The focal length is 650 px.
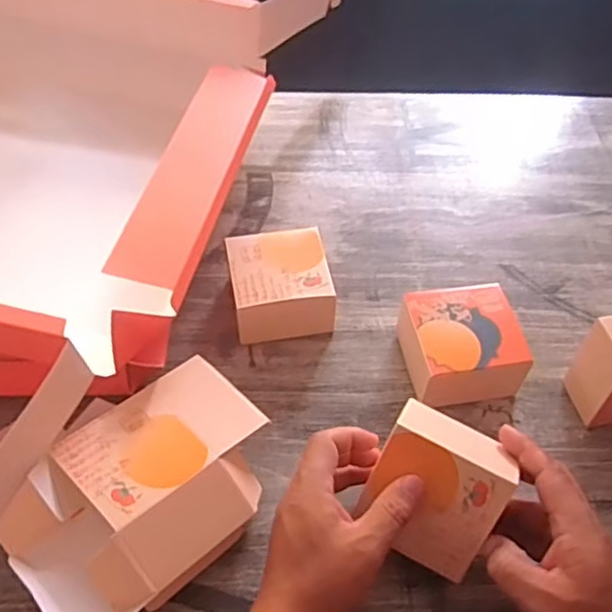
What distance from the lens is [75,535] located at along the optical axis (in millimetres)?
439

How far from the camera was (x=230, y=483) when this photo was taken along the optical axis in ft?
1.492

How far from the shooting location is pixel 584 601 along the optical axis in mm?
348

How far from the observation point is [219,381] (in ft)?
1.676

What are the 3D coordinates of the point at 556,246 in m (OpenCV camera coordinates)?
(0.258, -0.060, 0.671)

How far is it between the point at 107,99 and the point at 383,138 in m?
0.308

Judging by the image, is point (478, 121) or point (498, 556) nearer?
point (498, 556)

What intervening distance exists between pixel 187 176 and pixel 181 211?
0.043 meters

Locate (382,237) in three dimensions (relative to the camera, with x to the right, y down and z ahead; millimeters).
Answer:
(80, -69, 681)

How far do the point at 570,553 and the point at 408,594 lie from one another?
5.07 inches

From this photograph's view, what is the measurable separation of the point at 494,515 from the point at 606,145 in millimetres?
539

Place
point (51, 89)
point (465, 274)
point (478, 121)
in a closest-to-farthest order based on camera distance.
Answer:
point (465, 274) → point (51, 89) → point (478, 121)

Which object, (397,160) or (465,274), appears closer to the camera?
(465,274)

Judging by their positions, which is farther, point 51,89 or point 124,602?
point 51,89

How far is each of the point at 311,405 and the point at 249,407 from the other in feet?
0.226

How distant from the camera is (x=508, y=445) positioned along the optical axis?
42.8 cm

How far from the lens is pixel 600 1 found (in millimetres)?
1235

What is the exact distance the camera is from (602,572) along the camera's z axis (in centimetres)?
35.7

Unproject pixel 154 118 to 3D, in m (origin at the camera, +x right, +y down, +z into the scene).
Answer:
(-0.156, -0.191, 0.701)

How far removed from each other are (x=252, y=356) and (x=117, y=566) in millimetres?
223

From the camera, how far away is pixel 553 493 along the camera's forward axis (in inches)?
15.55

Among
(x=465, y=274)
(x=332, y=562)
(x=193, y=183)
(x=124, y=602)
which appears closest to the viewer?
(x=332, y=562)

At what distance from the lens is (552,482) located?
39.9cm
